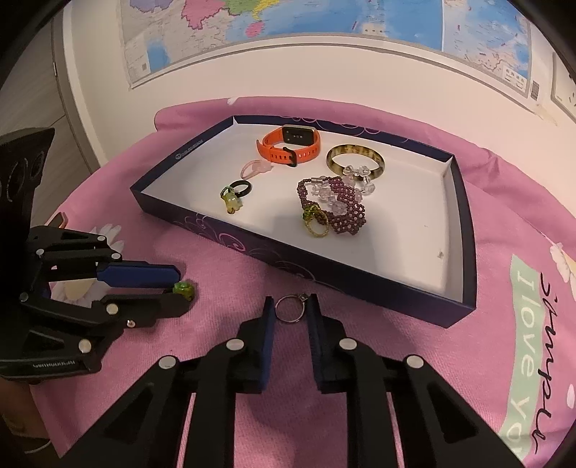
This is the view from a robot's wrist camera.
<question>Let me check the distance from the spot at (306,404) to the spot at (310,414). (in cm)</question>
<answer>Approximately 0.6 cm.</answer>
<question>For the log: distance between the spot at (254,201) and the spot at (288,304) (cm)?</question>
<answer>Approximately 9.9 cm.</answer>
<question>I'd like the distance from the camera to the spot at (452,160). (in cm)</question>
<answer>Approximately 17.8 cm.</answer>
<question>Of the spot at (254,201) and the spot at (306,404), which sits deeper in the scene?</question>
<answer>The spot at (254,201).</answer>
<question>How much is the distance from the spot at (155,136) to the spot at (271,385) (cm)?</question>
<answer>Approximately 51.9 cm.</answer>
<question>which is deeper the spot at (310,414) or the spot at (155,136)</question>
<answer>The spot at (155,136).</answer>
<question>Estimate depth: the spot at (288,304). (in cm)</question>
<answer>Approximately 13.0 cm.</answer>
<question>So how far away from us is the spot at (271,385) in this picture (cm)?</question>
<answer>Approximately 10.0 cm.</answer>
